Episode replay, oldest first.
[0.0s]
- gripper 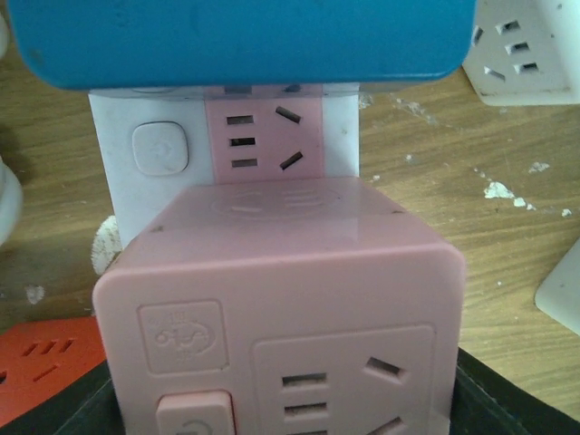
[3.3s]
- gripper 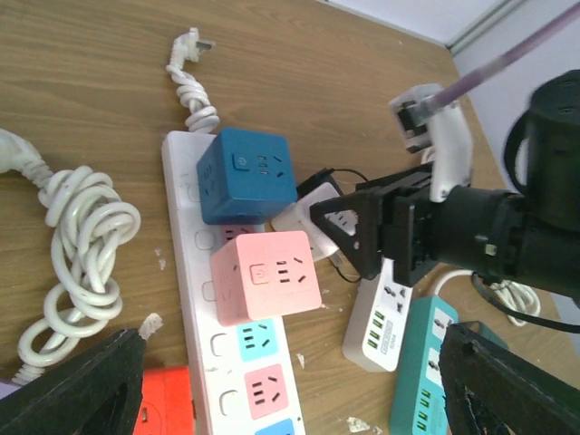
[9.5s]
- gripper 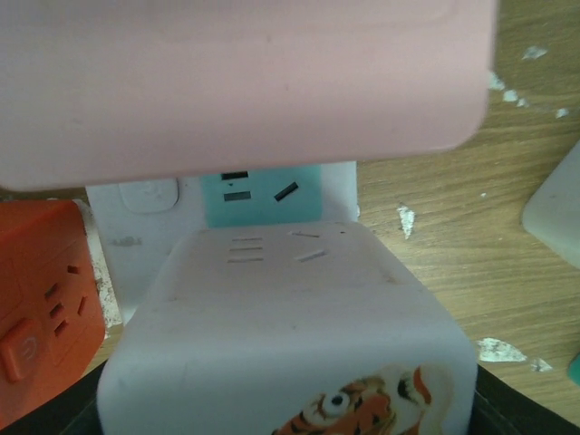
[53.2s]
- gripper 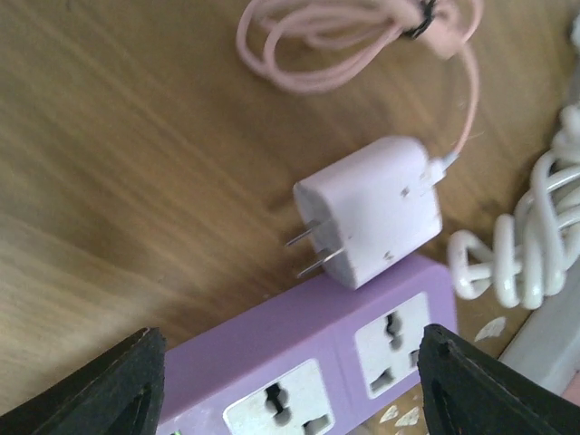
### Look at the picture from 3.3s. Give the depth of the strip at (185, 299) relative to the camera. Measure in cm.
27.6cm.

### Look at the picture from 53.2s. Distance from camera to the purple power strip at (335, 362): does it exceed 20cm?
No.

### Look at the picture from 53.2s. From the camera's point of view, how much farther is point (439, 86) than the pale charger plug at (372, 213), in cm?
3.6cm.

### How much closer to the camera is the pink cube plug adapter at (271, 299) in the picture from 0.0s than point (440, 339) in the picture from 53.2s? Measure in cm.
2.2cm.

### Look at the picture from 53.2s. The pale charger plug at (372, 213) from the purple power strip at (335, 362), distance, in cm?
5.3cm.

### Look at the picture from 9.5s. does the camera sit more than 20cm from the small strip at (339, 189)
No.

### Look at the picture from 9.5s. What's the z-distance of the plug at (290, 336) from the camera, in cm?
4.9cm.

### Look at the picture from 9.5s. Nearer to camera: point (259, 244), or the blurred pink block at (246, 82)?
The blurred pink block at (246, 82).

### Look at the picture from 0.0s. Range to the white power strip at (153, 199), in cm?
12.8cm.

